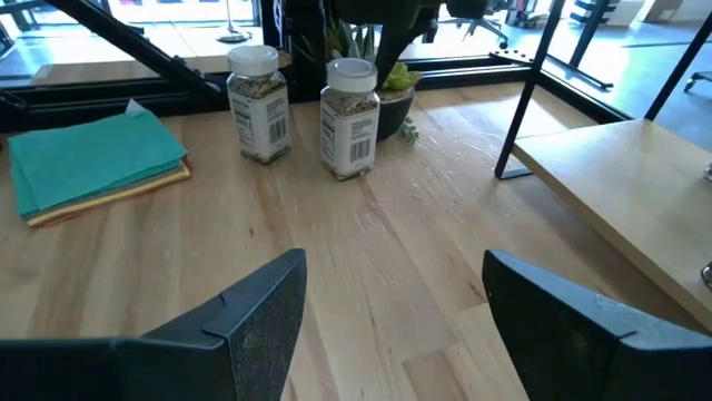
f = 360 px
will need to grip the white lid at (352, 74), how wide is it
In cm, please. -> 4.1 centimetres
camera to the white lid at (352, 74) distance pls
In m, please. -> 0.300 metres
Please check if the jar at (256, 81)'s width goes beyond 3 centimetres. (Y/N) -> Y
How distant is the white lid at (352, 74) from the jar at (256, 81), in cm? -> 8.8 centimetres
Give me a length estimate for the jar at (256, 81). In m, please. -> 0.109 metres
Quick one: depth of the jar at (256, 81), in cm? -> 31.9 centimetres
